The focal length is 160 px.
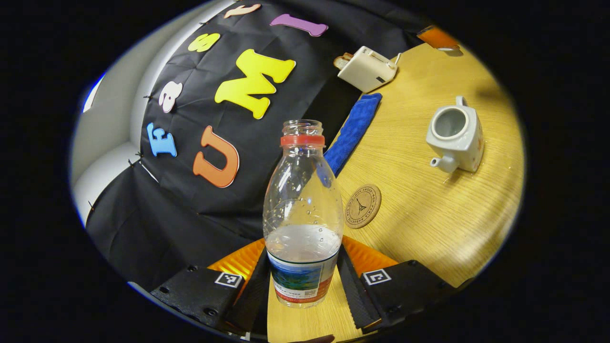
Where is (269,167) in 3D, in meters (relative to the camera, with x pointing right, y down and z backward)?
(-0.154, -0.028, -0.648)

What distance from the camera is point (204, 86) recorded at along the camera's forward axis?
1.746ft

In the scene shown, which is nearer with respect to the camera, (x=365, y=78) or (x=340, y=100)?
(x=365, y=78)

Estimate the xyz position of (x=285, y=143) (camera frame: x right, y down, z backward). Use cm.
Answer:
(-1.3, -2.2, -9.8)

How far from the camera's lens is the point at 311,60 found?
0.470 meters

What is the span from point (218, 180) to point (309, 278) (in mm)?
740

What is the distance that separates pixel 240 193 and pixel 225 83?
0.628 metres

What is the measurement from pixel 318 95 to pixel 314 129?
558 mm

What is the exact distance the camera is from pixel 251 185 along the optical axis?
0.673 metres

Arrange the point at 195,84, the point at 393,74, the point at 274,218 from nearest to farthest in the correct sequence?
the point at 274,218, the point at 393,74, the point at 195,84

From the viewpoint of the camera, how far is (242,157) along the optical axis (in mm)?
647

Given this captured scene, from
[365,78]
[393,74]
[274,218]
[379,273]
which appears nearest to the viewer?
[379,273]

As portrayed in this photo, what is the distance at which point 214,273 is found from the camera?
59 millimetres

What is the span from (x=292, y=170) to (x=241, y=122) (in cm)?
63.3

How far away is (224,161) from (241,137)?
0.533ft

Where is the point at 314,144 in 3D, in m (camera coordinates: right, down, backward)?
(0.007, -0.021, -0.096)

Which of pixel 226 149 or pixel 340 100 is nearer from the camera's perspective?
pixel 340 100

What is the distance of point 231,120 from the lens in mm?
603

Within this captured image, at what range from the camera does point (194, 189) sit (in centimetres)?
68.9

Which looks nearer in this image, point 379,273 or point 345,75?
point 379,273

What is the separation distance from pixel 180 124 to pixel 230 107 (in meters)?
0.393

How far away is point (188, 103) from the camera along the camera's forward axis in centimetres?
56.9

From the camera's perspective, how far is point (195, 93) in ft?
1.787
